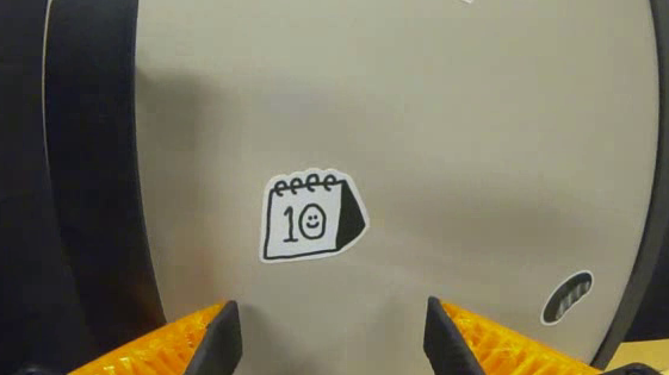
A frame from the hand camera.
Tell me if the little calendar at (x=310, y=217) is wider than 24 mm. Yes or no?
yes
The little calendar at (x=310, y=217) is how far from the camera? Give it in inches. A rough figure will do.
6
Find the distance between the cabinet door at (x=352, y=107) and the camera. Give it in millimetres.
157
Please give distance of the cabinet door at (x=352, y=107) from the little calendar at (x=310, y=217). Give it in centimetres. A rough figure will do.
6
